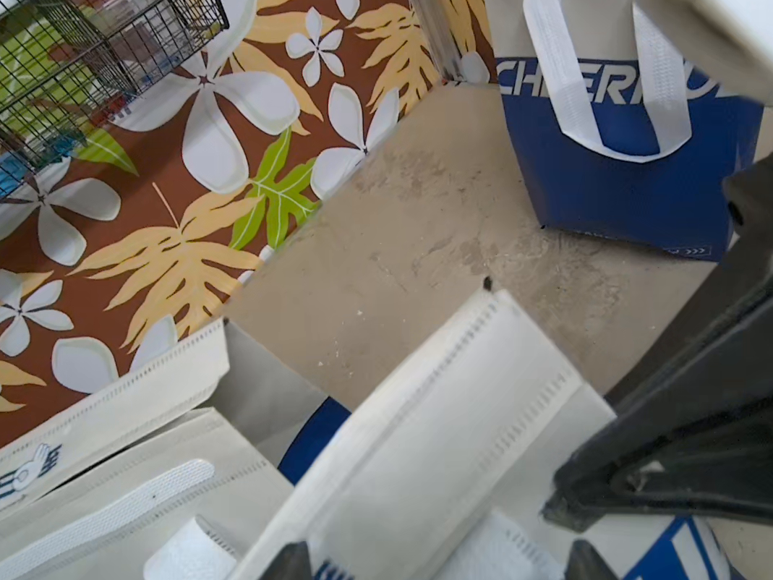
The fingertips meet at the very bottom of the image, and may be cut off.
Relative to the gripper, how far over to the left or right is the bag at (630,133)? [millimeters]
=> Right 145 mm
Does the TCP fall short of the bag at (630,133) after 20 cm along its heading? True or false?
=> True
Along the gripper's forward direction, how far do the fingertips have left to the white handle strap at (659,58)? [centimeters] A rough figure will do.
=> 27 cm
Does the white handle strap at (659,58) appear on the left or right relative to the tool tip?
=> Right
